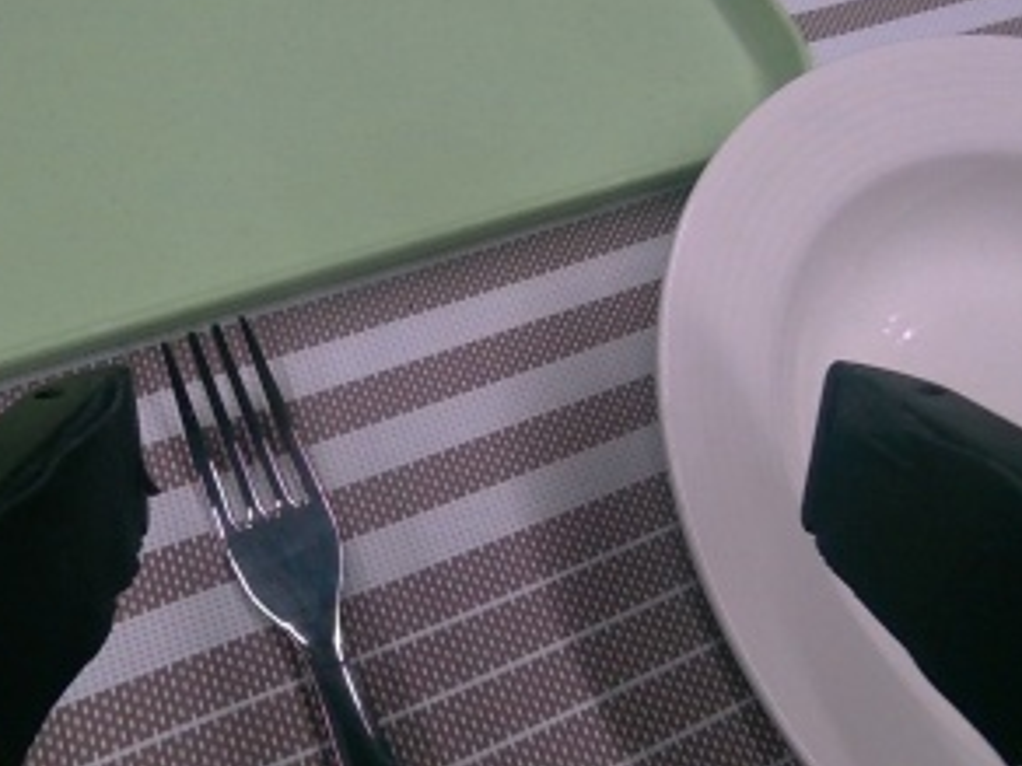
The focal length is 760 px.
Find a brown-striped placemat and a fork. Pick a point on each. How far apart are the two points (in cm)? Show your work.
Brown-striped placemat: pixel (537, 638), depth: about 16.0 cm
Fork: pixel (271, 519), depth: about 16.1 cm
Difference across the image: about 6.1 cm
Depth difference = 16.1 - 16.0 = 0.1 cm
Straight-line distance = sqrt(difference across the image^2 + depth difference^2) = sqrt(6.1^2 + 0.1^2) = 6.1 cm
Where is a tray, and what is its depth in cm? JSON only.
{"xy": [92, 134], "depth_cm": 19.2}
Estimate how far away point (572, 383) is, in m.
0.183
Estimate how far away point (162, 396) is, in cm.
17.0
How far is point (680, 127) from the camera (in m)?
0.214
